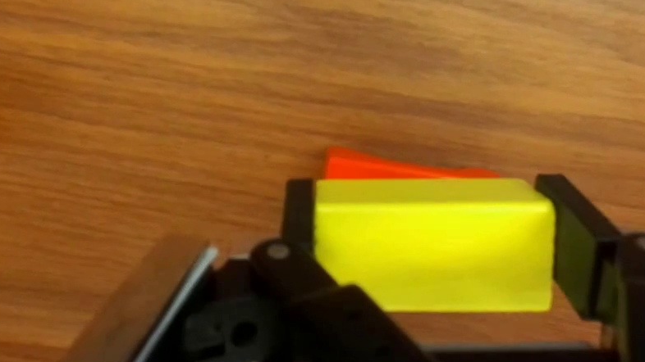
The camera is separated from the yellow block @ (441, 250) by 5.8 in.
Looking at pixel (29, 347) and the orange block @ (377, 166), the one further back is pixel (29, 347).
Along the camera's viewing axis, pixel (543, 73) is 8.7 in out.
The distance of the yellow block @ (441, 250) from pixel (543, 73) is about 4.2 in.
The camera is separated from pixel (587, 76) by 8.7 in.
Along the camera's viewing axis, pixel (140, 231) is 9.1 in out.
